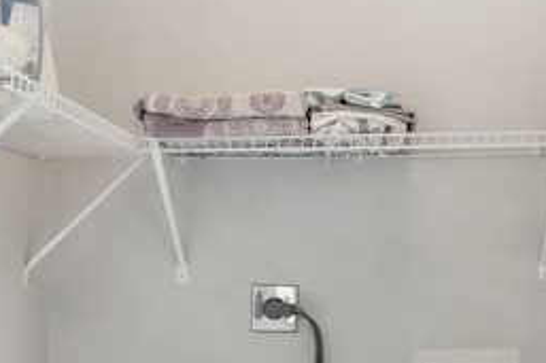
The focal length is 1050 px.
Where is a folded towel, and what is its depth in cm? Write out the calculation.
Location: (224, 107)
Endpoints: (134, 107), (306, 105)
Apparent size = √((306 − 134)² + (107 − 105)²) = 172 px
True size ≈ 36.3 cm
Distance = focal length × true size / apparent size = 1050 × 36.3 / 172 = 221.6 cm
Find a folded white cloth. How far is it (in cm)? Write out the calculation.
Location: (353, 122)
Endpoints: (309, 122), (406, 124)
Apparent size = √((406 − 309)² + (124 − 122)²) = 97 px
True size ≈ 20.6 cm
Distance = focal length × true size / apparent size = 1050 × 20.6 / 97 = 223.0 cm
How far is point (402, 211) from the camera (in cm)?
251.8
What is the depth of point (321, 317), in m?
2.522
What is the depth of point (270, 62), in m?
2.516
